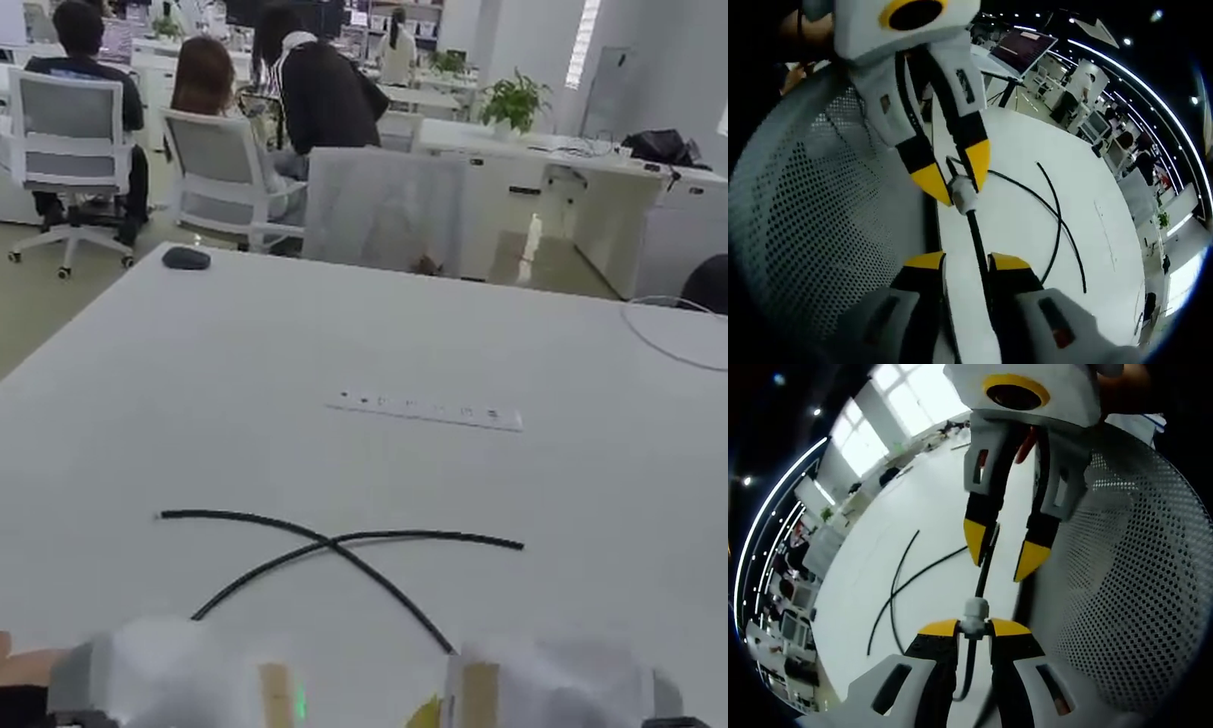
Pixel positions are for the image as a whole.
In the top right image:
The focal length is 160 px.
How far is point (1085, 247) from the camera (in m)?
0.337
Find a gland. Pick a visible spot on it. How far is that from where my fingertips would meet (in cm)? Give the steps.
Where the fingertips would meet: at (975, 257), depth: about 12.5 cm
Gland: at (961, 194), depth: about 12.3 cm
Ahead = object depth - fingertip depth = 12.3 - 12.5 = -0.2 cm
Right of the fingertips: about -1.1 cm
Down from the fingertips: about -5.4 cm
Total distance = sqrt(ahead^2 + right^2 + down^2) = sqrt((-0.2)^2 + (-1.1)^2 + (-5.4)^2) = 5.5 cm
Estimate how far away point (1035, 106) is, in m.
3.444
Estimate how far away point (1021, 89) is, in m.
4.101
